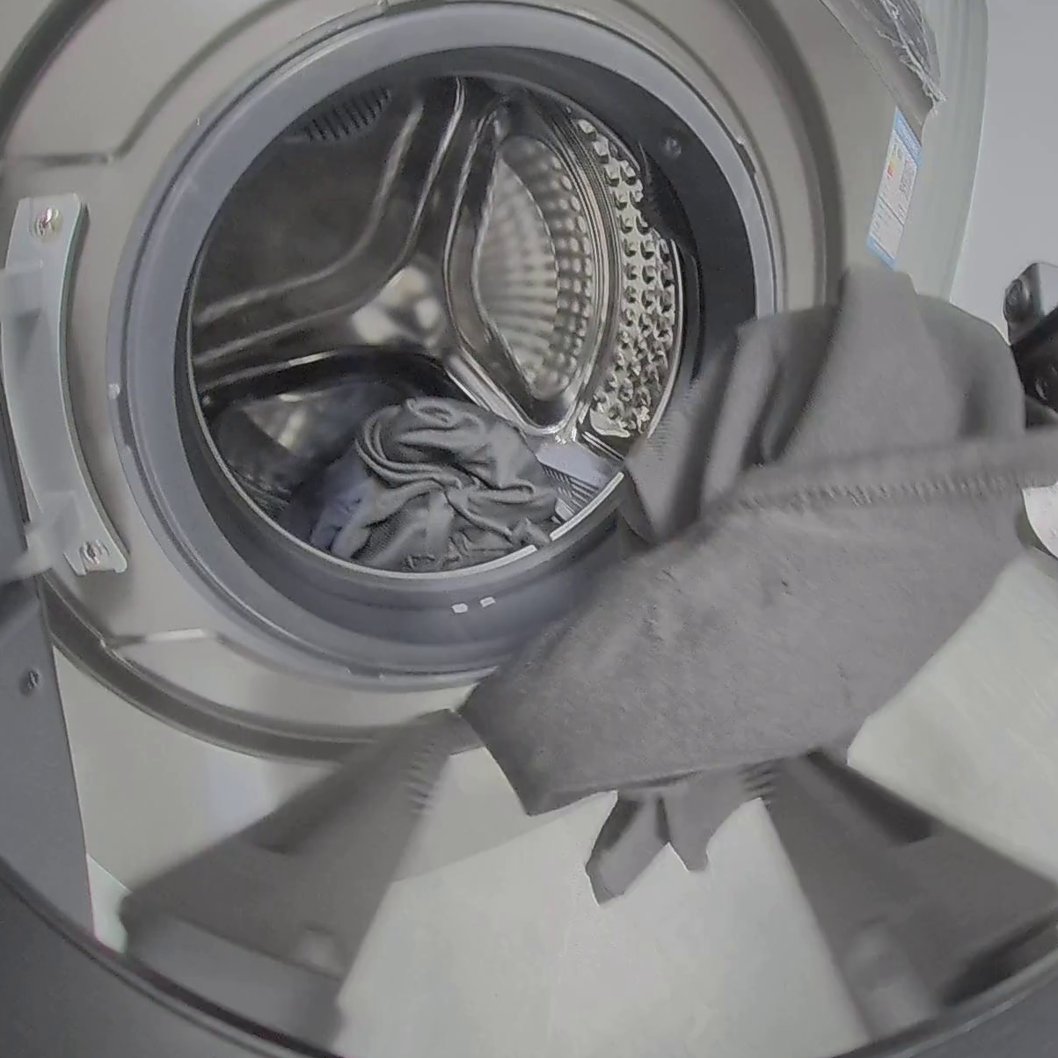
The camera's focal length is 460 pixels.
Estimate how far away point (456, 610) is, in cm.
28.2
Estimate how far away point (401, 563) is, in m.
0.322
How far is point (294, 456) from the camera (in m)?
0.425
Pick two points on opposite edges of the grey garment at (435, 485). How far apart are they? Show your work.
True span ≈ 16.0 cm
Opposite edges: (365, 477), (556, 500)
Span in pixels = √((556 - 365)² + (500 - 477)²) = 192 px
